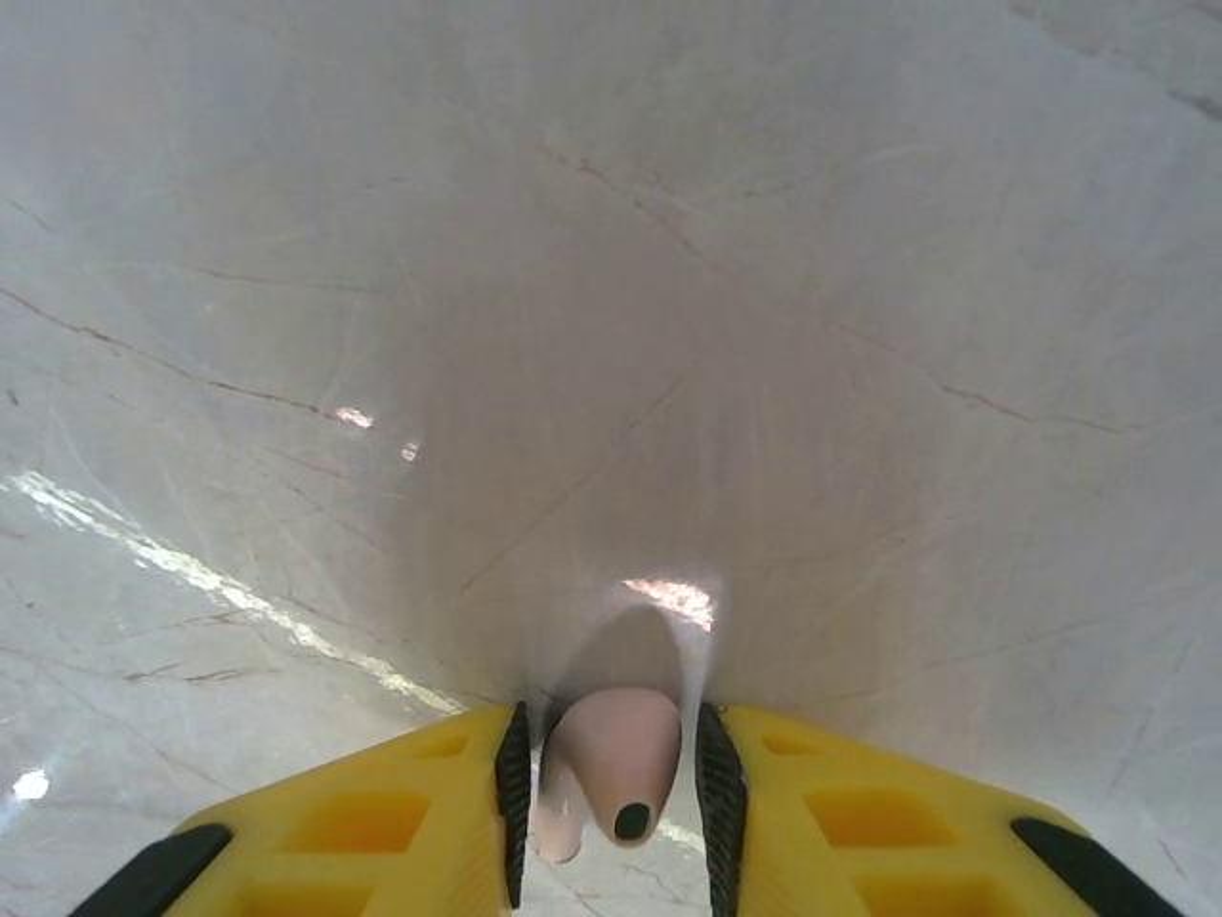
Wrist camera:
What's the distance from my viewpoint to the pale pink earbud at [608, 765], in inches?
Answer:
approx. 3.3 inches
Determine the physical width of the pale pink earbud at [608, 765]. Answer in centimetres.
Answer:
approx. 1.6 centimetres
